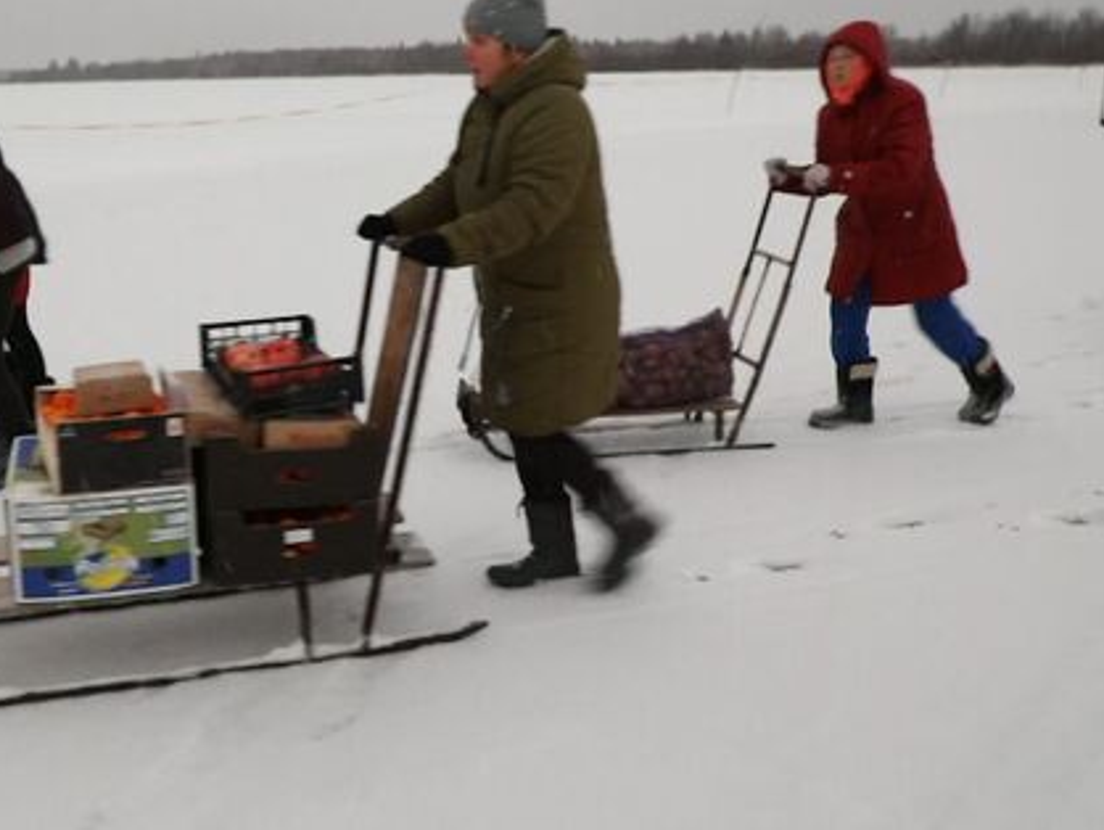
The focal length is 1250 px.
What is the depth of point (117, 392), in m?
3.529
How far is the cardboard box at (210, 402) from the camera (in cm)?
366.0
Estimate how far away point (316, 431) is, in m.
3.547
